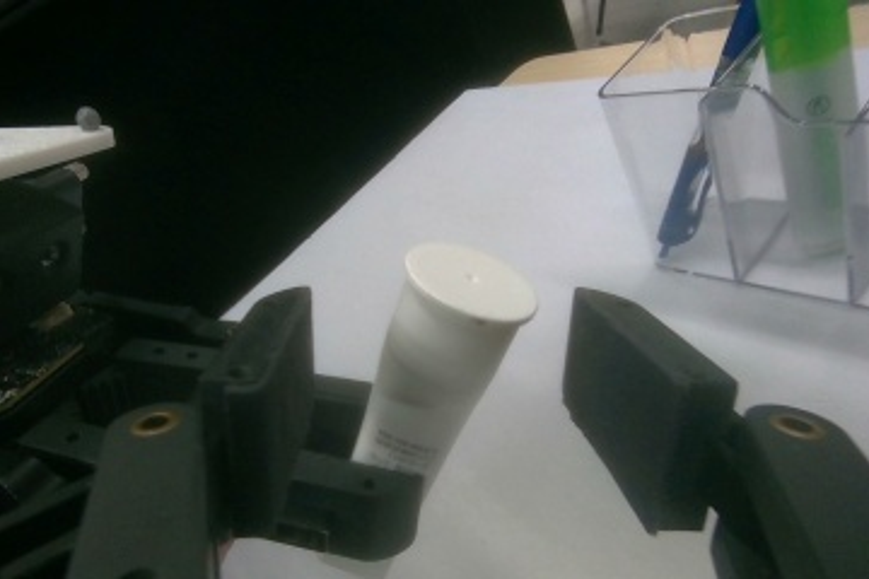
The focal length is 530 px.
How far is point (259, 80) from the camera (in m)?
1.02
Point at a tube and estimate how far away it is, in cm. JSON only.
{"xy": [450, 336], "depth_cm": 9.3}
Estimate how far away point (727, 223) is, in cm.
21.6
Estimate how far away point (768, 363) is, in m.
0.21
